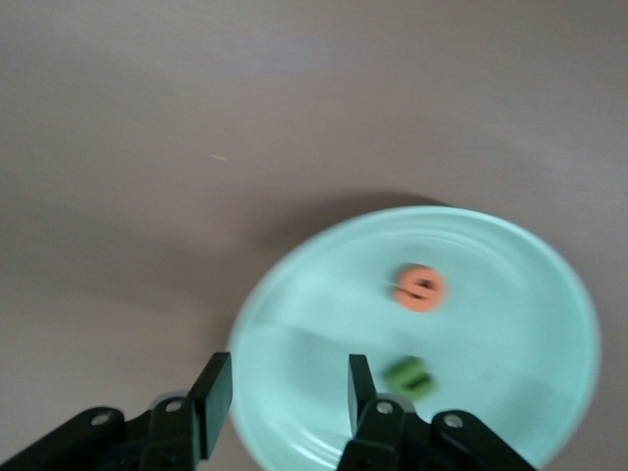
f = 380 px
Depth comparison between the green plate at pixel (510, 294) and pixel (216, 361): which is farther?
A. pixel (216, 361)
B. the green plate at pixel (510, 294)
B
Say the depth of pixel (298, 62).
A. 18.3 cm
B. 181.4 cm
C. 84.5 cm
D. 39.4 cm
A
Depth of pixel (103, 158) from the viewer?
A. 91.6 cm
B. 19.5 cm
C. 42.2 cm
B
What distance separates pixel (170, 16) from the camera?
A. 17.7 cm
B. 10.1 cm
A
